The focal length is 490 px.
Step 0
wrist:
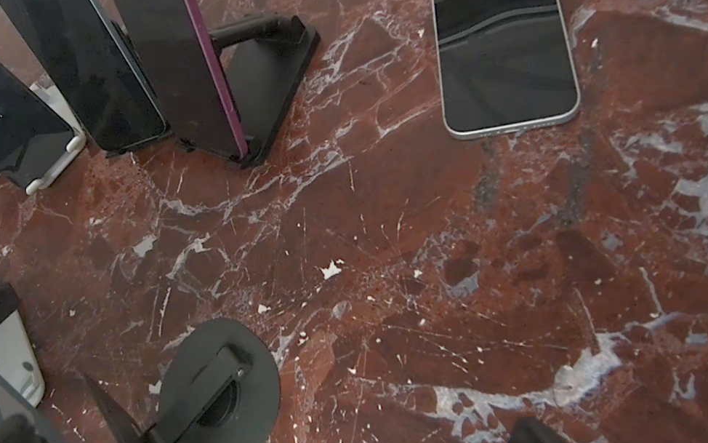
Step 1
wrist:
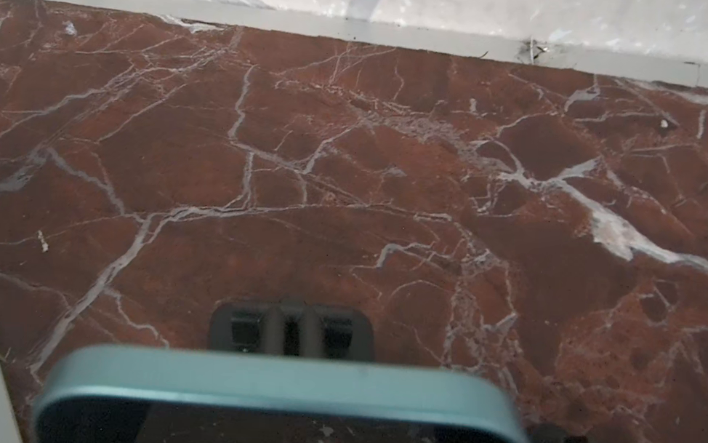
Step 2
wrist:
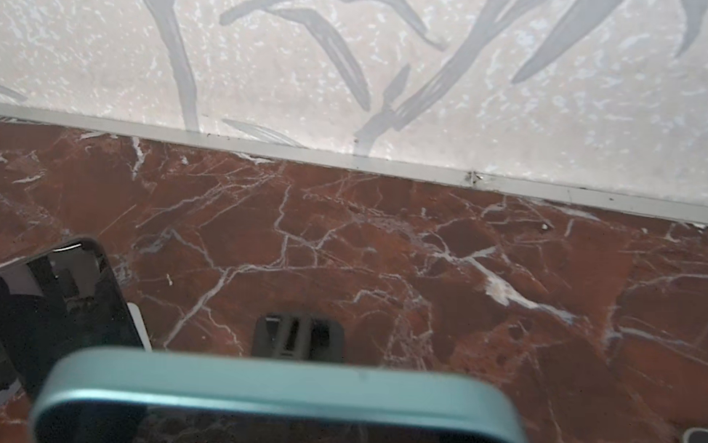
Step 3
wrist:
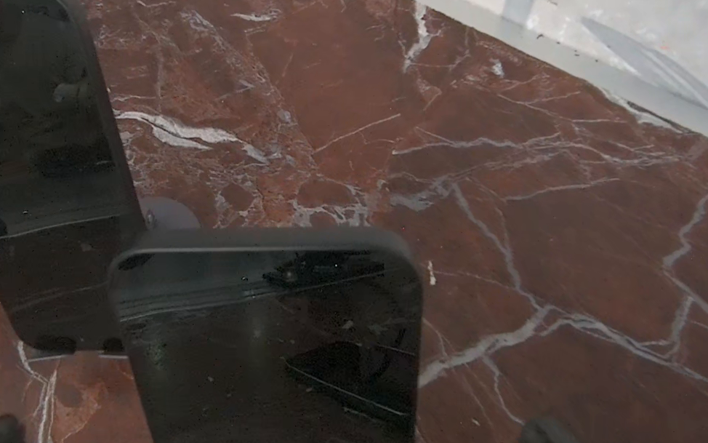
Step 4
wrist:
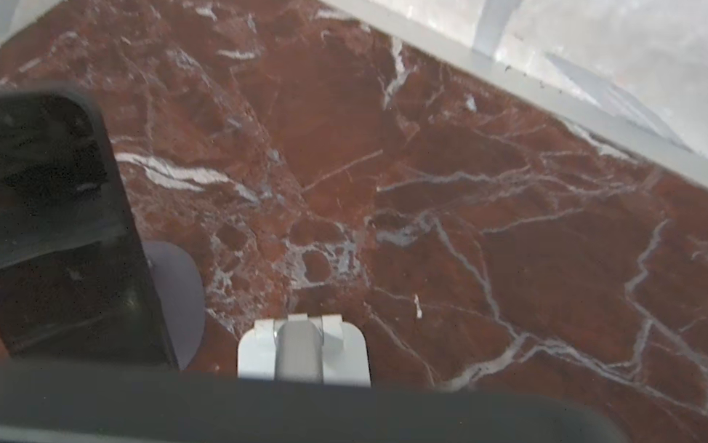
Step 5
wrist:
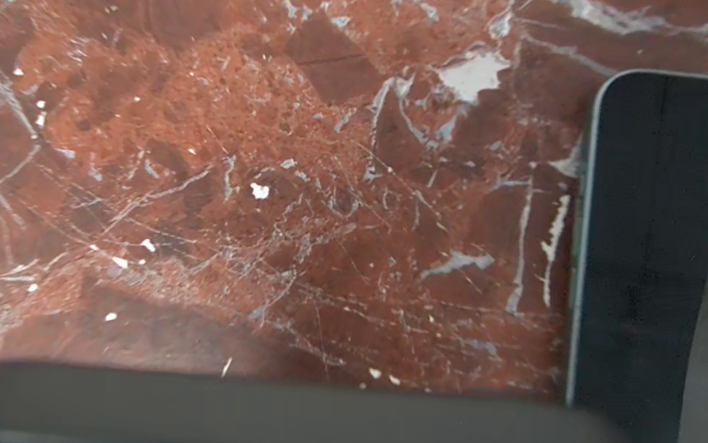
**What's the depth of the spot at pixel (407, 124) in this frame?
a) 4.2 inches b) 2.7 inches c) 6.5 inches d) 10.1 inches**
c

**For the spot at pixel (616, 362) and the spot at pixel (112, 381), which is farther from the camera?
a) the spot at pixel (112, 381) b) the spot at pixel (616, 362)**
b

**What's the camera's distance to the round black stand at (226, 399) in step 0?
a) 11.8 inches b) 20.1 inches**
a

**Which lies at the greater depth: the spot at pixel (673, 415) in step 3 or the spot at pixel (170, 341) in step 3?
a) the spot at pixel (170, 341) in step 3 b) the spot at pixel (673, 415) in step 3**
b

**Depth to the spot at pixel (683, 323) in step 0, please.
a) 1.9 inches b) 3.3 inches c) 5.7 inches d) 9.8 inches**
d

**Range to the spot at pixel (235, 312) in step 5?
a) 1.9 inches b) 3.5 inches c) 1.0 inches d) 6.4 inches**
d

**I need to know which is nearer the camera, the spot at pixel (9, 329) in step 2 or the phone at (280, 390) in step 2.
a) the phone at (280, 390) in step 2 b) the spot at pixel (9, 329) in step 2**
a

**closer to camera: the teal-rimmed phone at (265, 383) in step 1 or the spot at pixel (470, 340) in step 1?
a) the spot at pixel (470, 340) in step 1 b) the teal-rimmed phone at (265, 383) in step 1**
b

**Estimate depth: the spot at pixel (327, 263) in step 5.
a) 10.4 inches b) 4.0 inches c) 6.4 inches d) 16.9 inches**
c

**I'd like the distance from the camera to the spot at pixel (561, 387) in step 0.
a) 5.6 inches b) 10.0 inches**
b

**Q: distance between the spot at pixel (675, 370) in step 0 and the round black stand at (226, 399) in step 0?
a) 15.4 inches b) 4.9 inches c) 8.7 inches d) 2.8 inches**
c

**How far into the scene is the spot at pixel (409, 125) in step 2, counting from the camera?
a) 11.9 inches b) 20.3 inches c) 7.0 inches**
b

